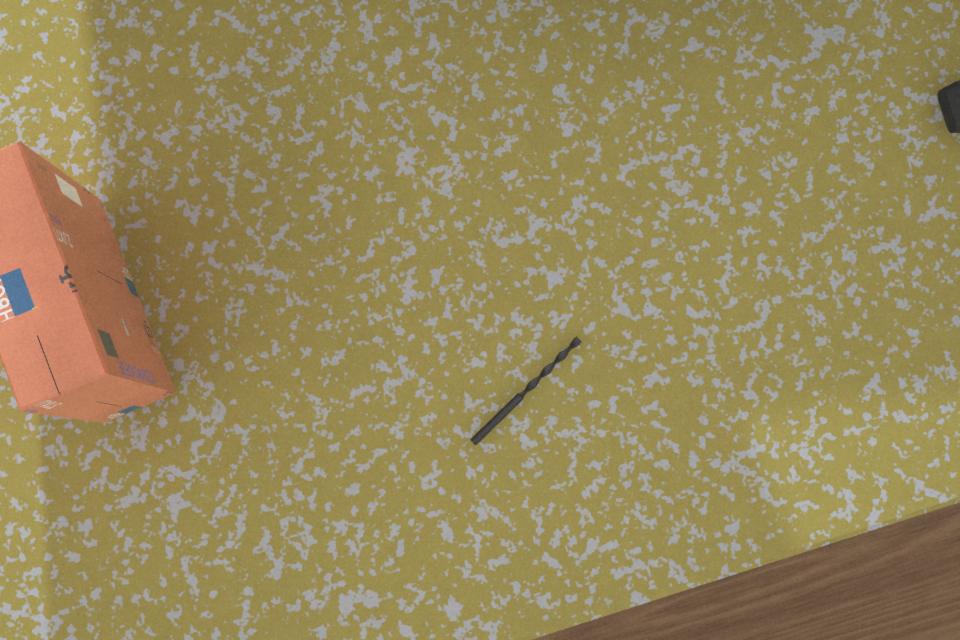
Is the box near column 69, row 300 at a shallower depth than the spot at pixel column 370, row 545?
Yes
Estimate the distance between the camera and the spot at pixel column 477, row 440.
~44.3 centimetres
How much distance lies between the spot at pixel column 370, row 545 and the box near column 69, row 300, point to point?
~14.0 centimetres
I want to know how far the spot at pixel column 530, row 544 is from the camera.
~44.1 centimetres
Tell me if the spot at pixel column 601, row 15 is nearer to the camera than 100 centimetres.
Yes
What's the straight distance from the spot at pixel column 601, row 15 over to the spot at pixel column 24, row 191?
~21.9 centimetres
